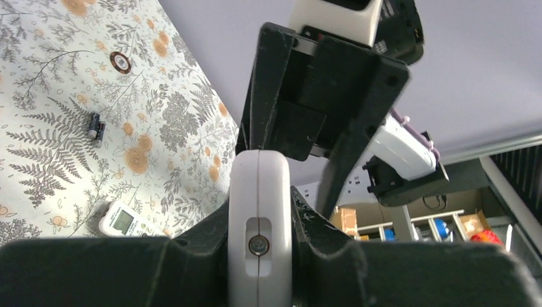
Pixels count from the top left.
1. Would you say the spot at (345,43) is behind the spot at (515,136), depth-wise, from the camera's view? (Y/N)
N
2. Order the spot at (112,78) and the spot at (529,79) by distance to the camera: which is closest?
the spot at (112,78)
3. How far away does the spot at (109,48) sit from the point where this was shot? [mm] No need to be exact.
473 mm
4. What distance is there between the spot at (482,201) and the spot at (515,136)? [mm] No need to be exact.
3488 mm
